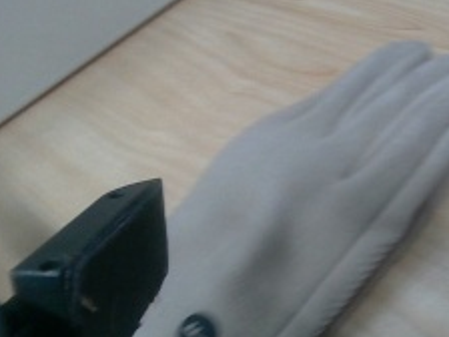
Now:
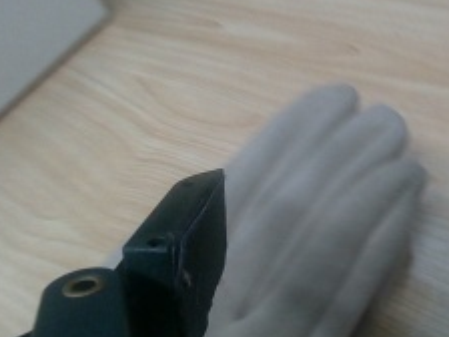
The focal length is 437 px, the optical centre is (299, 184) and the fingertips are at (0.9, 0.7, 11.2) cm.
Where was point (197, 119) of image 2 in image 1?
[282, 67]
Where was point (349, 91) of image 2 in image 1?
[422, 46]
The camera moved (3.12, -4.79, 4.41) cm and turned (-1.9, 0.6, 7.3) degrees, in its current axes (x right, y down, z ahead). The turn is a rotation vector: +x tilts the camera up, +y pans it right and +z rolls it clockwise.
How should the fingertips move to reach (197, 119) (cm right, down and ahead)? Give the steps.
Same point in image 1: (282, 67)
Lens distortion: small
With the camera's turn undone = (282, 67) rotated by (1.9, -0.6, -7.3) degrees = (261, 55)
Disparity in x = 261 - 197 = 64 px
Pixels from centre = 261 - 299 = -38 px
Depth = (focal length * move right - pixels from centre * move ahead) / disparity = (437 * 3.12 - (-38) * 4.41) / 64 = (1363.44 - (-167.58)) / 64 = 1531.02 / 64 = 23.9 cm
Right of the camera = (x - centre x) * depth / focal length = (197 - 299) * 23.9 / 437 = -5.6 cm
Down from the camera = (y - centre y) * depth / focal length = (119 - 184) * 23.9 / 437 = -3.6 cm
Offset = (right, down, depth) - fingertips = (-5.6, -3.6, 23.9) - (0.9, 0.7, 11.2) = (-6.5, -4.3, 12.7) cm
If I closed now, would that point be between the fingertips? no
